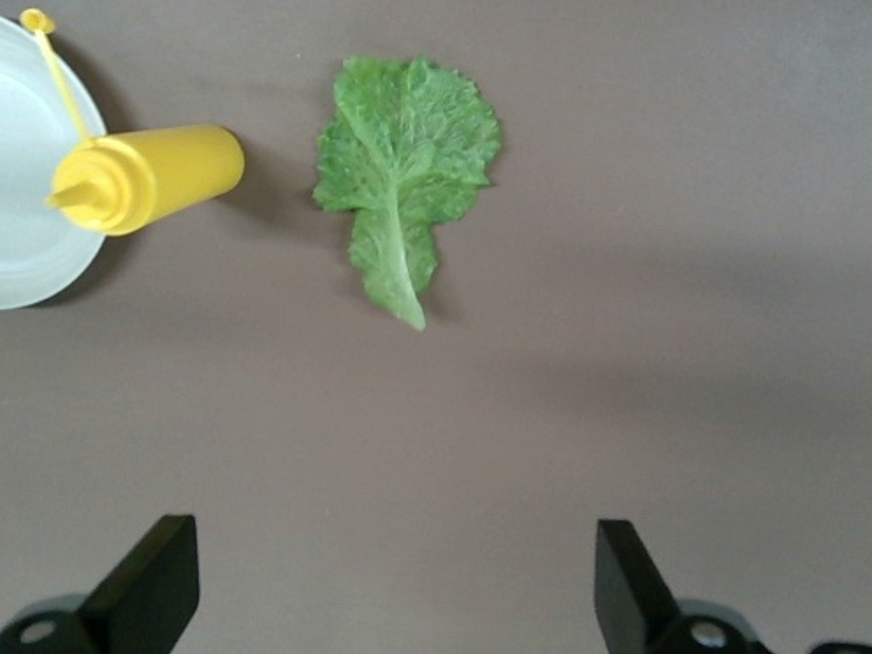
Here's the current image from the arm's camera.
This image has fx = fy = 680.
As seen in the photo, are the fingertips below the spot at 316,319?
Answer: Yes.
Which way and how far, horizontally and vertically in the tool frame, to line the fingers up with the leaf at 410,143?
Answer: Go 0.010 meters left and 0.120 meters up.
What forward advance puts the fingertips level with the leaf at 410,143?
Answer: Something like 0.287 meters.
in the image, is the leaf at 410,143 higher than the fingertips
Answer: Yes.
